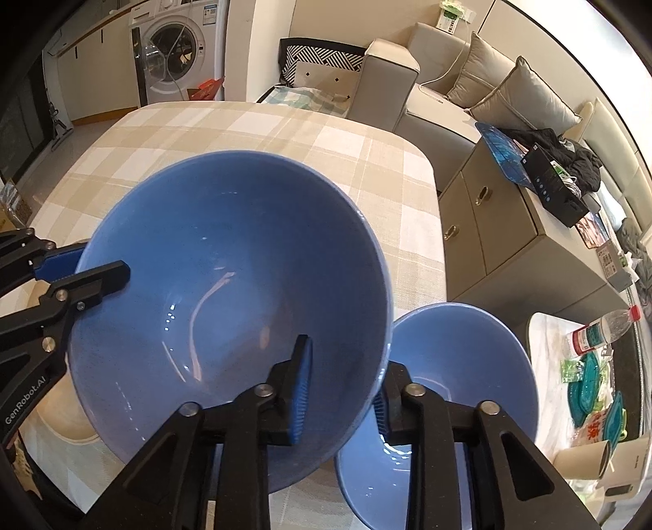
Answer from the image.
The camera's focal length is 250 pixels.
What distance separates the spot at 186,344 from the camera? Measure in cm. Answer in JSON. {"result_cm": 14.9}
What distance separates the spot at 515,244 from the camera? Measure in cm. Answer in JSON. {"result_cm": 39.9}
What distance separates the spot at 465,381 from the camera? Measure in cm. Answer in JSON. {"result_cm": 17.8}
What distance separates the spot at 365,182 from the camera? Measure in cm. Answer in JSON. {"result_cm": 31.7}
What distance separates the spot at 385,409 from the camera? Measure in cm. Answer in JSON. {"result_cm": 7.3}
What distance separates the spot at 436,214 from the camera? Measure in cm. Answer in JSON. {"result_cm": 32.0}
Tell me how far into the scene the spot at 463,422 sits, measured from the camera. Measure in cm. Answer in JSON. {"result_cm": 6.4}
